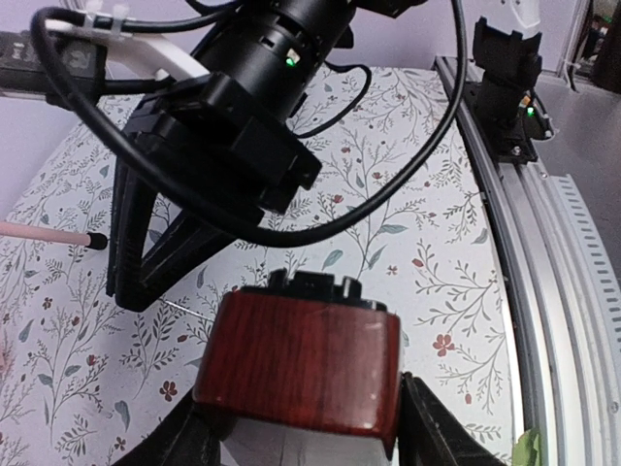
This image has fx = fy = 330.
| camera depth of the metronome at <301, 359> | 54 millimeters |
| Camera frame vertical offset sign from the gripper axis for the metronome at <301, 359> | up |
